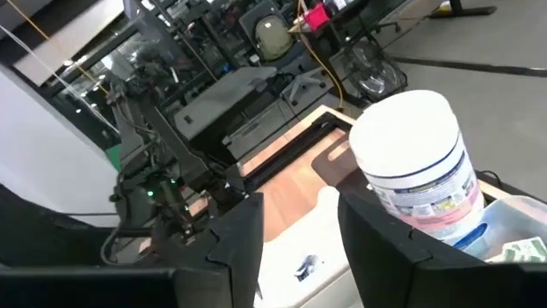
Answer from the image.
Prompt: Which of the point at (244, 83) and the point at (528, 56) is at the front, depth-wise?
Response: The point at (244, 83).

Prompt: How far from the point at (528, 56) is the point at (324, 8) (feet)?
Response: ~4.5 ft.

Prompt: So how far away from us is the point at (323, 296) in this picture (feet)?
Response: ~1.2 ft.

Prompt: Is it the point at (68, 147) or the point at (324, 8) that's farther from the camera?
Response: The point at (68, 147).

